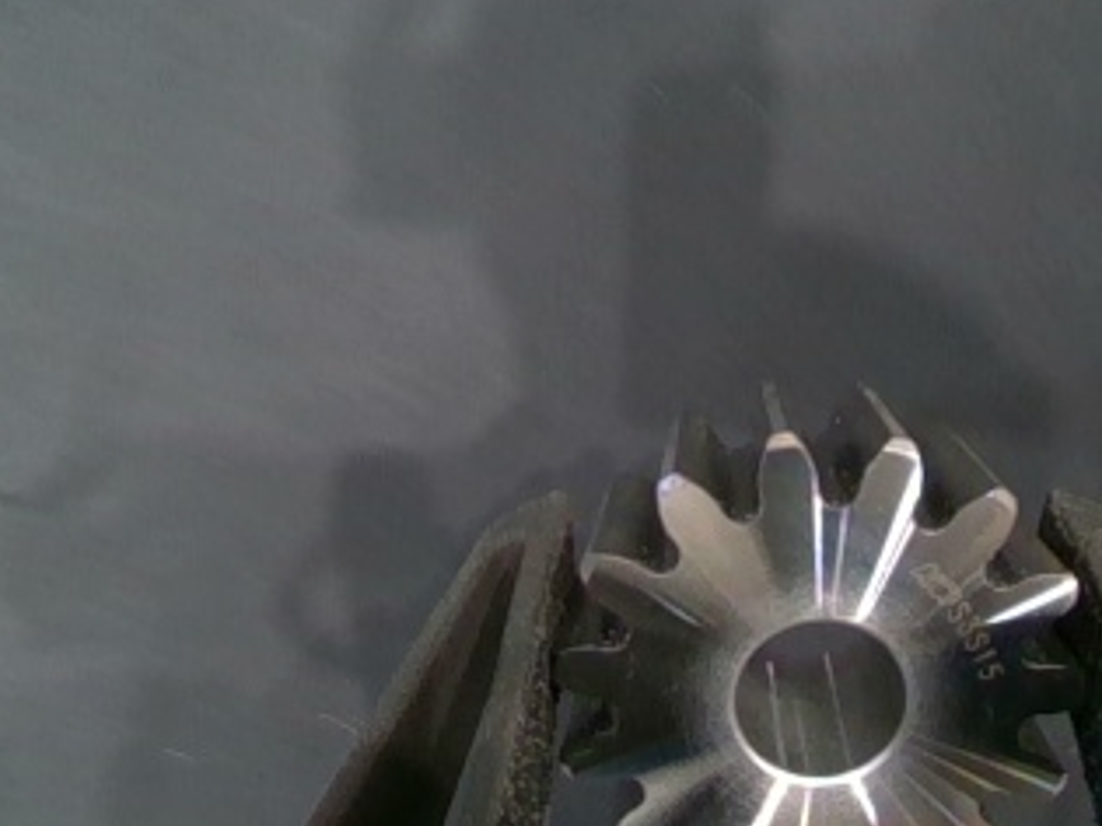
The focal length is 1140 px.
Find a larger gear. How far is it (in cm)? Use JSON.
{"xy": [771, 684], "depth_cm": 10.7}
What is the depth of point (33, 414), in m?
0.177
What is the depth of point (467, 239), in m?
0.172
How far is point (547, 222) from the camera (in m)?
0.172
